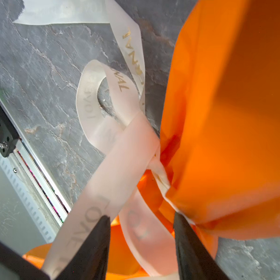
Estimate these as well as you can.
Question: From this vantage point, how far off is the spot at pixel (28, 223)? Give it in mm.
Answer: Roughly 349 mm.

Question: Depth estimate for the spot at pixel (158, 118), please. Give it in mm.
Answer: Roughly 152 mm.

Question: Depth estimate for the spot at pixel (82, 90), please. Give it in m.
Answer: Roughly 0.184 m.

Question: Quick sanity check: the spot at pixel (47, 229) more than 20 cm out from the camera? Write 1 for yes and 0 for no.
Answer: 1

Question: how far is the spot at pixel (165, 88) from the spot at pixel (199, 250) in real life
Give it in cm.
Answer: Roughly 11.6 cm.

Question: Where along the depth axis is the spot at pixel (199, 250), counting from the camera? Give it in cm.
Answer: Roughly 6.7 cm.

